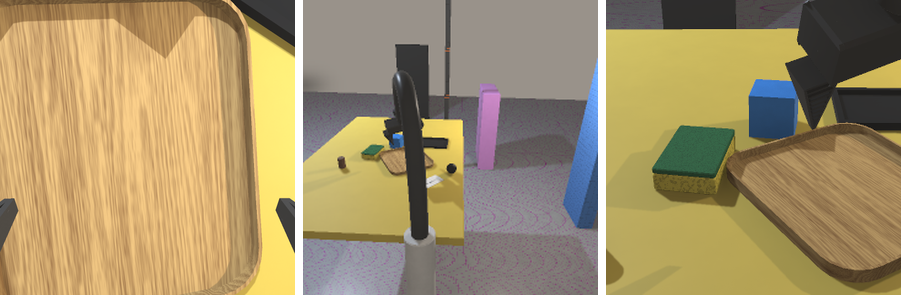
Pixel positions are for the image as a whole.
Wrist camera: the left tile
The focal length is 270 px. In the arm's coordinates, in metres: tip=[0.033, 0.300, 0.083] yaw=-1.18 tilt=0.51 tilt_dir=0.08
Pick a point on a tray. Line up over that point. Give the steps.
Tray: pixel (116, 144)
Where the gripper would land: (124, 168)
Error right in the picture ≈ -0.007 m
Error up in the picture ≈ 0.018 m
Picture right, in the arm's axes = (cos(yaw), sin(yaw)) = (cos(-1.18), sin(-1.18)) = (0.381, -0.925)
Picture up, in the arm's axes = (-sin(yaw), cos(yaw)) = (0.925, 0.381)
Move = error right × picture right + error up × picture up = -0.007 × (0.381, -0.925) + 0.018 × (0.925, 0.381) = (0.014, 0.013) m
Goal = tip + move = (0.033, 0.300) + (0.014, 0.013) = (0.047, 0.313) m
Distance to move = √(0.014² + 0.013²) = 0.019 m
Lined up to begin with (within 0.02 m)? 0.019 < 0.02, so yes
